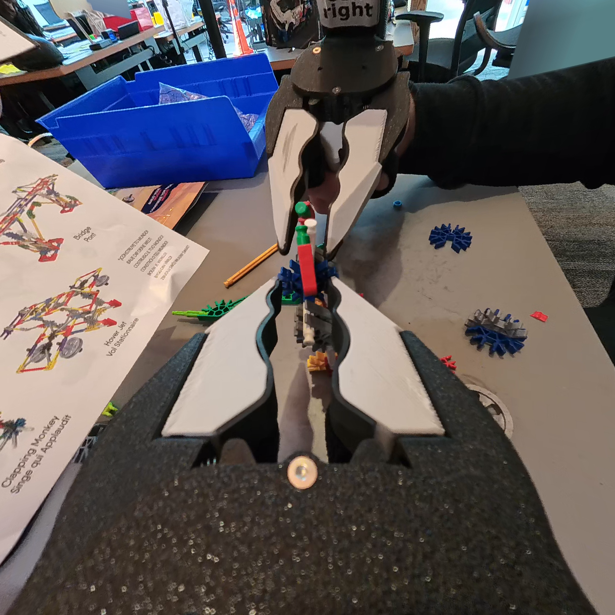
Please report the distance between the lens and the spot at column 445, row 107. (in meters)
0.247 meters from the camera.
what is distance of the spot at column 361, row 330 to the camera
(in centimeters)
Its depth is about 9.5 centimeters.
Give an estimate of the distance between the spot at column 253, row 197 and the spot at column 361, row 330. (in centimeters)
Just about 32.2 centimeters.
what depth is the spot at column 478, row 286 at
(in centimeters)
22.3 centimeters from the camera.
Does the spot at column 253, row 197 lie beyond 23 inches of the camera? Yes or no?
no
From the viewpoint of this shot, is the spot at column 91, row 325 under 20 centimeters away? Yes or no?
yes
